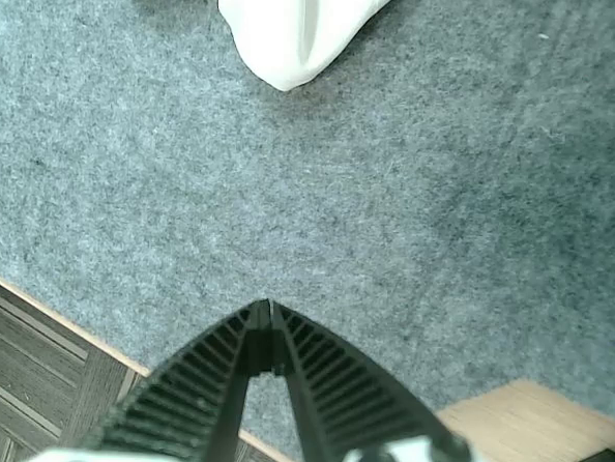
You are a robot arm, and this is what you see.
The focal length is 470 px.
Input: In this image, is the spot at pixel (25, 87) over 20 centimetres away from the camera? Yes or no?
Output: yes
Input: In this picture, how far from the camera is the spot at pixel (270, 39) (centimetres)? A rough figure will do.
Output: 19 centimetres
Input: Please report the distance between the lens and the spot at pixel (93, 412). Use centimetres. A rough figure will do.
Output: 115 centimetres
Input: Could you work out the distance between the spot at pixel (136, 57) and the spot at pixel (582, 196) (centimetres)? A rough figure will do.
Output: 22 centimetres
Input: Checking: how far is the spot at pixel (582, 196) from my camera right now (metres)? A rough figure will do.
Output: 0.19 metres
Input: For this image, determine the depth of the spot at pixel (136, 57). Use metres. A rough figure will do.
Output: 0.24 metres
